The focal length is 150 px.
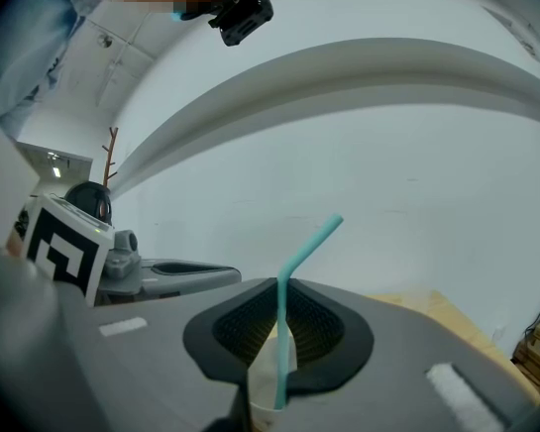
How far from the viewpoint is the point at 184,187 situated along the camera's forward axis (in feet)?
2.358

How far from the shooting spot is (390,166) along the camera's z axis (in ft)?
1.121

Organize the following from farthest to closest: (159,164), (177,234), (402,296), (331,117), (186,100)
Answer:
(159,164) → (177,234) → (186,100) → (331,117) → (402,296)

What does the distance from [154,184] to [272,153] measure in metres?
0.901

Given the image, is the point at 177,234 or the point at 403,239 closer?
the point at 403,239

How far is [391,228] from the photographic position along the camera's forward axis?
0.344m

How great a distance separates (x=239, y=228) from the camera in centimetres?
56.0

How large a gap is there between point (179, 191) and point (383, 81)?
40.90 inches

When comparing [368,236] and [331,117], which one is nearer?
[368,236]

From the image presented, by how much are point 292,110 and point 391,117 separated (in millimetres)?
347

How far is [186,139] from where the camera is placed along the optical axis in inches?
28.91

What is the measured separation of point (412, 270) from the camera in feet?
1.020

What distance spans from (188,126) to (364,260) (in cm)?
95.1

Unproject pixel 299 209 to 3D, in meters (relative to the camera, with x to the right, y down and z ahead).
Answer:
(0.093, -0.020, 0.462)

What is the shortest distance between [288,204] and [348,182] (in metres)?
0.197

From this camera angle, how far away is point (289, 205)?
0.476m

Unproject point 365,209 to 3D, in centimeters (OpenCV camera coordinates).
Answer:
(27.1, -1.6, 37.8)

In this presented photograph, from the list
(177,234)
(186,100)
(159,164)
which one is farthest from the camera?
(159,164)

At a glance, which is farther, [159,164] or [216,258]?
[159,164]

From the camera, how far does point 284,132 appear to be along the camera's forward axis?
1.592 feet

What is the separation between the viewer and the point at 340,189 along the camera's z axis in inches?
16.10

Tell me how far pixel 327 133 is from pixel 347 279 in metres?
0.466

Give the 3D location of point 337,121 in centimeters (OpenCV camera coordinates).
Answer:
(21.8, -31.1, 40.6)
